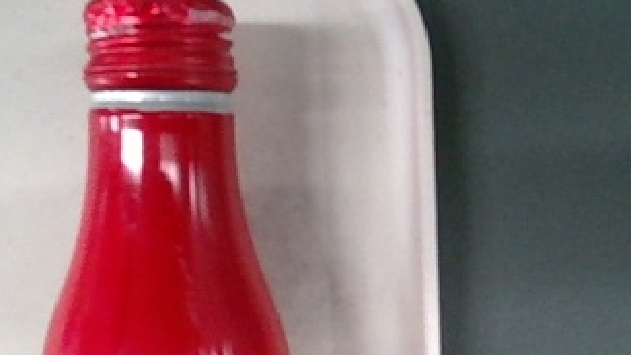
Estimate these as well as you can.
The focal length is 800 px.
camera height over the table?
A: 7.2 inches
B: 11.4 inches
A: 7.2 inches
